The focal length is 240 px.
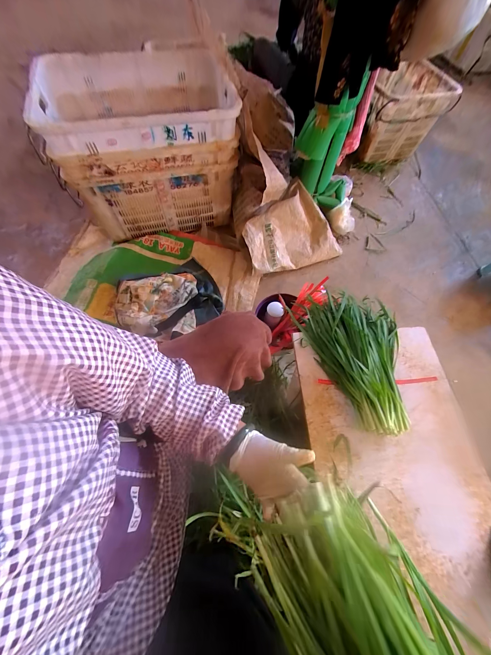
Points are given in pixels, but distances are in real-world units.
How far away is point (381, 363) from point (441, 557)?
0.407m

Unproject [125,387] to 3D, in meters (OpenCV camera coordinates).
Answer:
(-0.153, 0.077, 0.306)

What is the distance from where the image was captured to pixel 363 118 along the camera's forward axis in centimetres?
107.4

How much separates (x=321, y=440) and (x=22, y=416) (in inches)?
22.50

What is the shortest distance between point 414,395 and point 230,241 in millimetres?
1009

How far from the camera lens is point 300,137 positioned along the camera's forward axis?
3.837 ft

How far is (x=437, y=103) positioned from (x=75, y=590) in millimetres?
2481

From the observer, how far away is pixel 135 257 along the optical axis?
3.633 ft

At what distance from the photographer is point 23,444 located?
0.170 meters

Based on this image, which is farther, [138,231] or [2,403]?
[138,231]

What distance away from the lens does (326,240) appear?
121.6cm

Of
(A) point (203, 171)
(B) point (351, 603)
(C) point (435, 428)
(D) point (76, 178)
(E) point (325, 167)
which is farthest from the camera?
(E) point (325, 167)

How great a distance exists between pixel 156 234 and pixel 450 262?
1560 mm

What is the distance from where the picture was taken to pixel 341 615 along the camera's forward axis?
0.246 meters

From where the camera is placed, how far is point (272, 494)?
0.375 meters

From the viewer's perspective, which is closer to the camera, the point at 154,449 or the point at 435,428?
the point at 154,449

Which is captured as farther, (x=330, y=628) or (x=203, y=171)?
(x=203, y=171)

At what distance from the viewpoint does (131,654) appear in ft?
1.025

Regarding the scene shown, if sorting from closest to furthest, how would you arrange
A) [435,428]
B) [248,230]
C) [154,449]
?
1. [154,449]
2. [435,428]
3. [248,230]

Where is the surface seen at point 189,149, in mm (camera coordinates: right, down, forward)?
(-195, -624, 839)

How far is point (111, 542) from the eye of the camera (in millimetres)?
306

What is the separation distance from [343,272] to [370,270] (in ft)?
0.521

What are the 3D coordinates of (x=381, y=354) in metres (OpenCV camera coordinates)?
(0.362, 0.071, 0.637)
